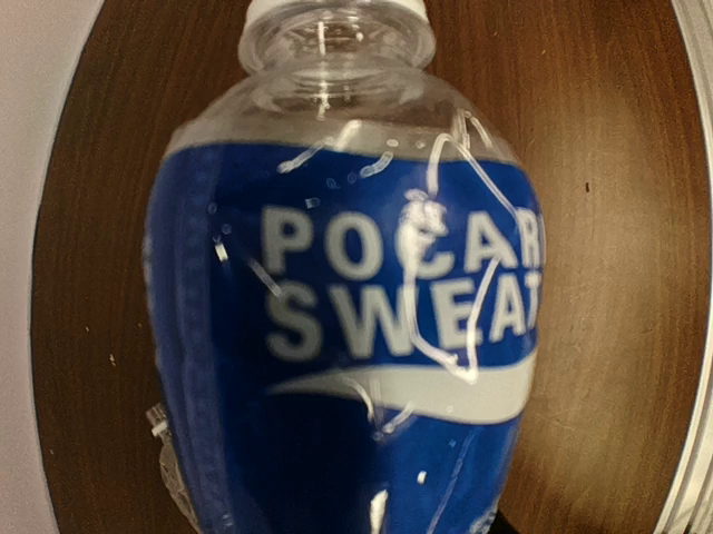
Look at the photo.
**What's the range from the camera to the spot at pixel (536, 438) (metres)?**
It's about 0.239 metres away.

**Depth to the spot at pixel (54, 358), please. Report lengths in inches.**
About 12.8 inches from the camera.

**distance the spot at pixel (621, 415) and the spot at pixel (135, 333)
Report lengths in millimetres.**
It comes to 416 millimetres.

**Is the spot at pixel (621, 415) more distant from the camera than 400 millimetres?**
No

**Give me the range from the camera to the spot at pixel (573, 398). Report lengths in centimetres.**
It's about 23.5 centimetres away.

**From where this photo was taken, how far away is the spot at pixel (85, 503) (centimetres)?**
It's roughly 31.7 centimetres from the lens.

